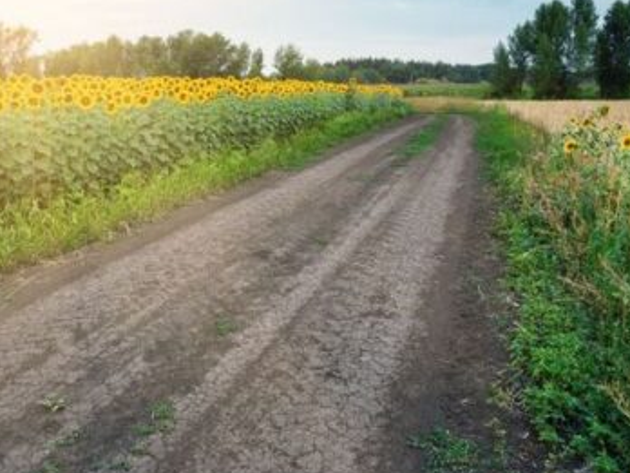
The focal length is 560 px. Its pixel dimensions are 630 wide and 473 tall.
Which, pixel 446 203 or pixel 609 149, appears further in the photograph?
pixel 446 203

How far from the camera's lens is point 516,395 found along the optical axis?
403 cm

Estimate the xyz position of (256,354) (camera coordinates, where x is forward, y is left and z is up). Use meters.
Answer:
(4.22, 0.45, -0.87)

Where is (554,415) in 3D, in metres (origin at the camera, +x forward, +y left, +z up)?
(3.76, -1.44, -1.09)

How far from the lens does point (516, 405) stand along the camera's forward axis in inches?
155

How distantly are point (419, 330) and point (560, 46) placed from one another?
88630 millimetres

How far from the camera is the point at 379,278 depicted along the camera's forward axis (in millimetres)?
5993

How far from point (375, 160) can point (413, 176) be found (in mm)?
2484

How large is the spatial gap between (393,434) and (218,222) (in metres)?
4.91

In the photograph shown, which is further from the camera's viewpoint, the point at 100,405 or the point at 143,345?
the point at 143,345

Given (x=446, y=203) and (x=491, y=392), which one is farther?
(x=446, y=203)

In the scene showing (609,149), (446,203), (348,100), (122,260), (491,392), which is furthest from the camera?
(348,100)

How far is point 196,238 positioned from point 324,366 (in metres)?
3.37

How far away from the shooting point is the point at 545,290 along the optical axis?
580cm

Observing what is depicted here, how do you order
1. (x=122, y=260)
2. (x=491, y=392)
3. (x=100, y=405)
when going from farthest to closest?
(x=122, y=260), (x=491, y=392), (x=100, y=405)

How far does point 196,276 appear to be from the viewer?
5.67 m

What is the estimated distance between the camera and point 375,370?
4172 mm

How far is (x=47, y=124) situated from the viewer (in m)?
7.28

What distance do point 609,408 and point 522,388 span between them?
1.69 ft

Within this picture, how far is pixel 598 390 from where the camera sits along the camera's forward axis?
385 cm

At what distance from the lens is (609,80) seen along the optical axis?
80.0 meters

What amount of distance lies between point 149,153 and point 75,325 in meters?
5.65

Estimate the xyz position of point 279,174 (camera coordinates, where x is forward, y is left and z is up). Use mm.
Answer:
(11869, 783, 1326)
